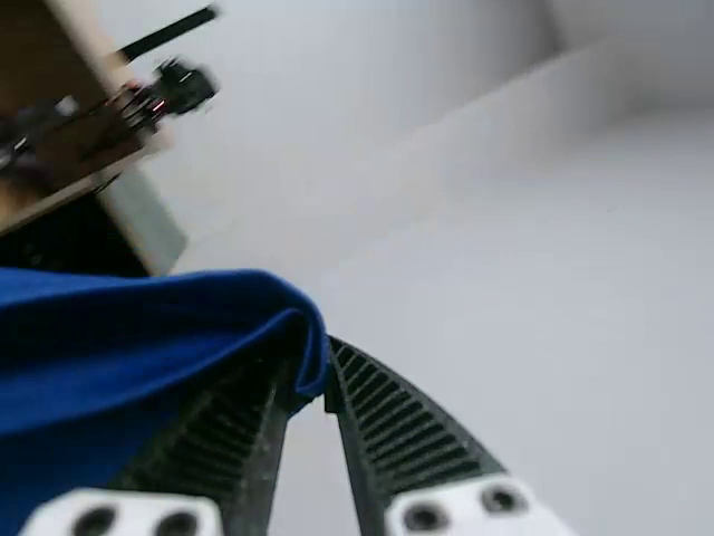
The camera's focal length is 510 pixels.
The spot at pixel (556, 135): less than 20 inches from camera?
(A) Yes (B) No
B
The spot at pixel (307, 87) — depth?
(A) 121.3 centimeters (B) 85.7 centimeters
A
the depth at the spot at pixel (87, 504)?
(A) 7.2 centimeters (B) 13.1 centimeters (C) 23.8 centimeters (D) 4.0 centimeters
A
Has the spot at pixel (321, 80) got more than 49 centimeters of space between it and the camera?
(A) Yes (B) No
A
